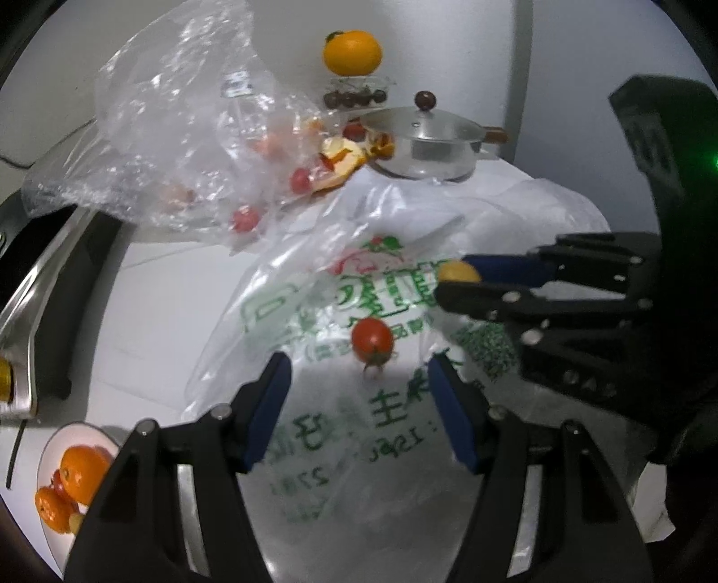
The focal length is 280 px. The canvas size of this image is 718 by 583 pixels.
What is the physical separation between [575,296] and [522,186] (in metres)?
0.106

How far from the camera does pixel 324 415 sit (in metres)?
0.147

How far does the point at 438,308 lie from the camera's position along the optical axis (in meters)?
0.194

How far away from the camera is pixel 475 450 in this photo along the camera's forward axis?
6.4cm

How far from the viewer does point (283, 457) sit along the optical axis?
5.09 inches

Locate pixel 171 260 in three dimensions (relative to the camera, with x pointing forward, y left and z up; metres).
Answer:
(0.247, 0.200, 0.032)

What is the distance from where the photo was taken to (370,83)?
0.373m

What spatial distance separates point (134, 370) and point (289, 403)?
14.1 cm

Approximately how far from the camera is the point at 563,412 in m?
0.132

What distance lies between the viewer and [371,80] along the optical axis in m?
0.369

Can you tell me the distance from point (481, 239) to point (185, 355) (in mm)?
242

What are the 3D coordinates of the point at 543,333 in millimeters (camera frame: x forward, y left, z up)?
(79, -65, -16)

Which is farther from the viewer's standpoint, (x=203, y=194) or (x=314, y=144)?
(x=314, y=144)

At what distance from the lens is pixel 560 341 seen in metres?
0.072

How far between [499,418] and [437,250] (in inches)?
5.87

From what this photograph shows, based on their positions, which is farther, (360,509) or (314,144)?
(314,144)

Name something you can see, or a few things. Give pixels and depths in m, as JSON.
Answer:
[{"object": "red cherry tomato", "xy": [372, 339], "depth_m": 0.156}, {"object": "bench", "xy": [148, 287], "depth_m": 0.221}]

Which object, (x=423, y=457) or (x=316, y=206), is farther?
(x=316, y=206)
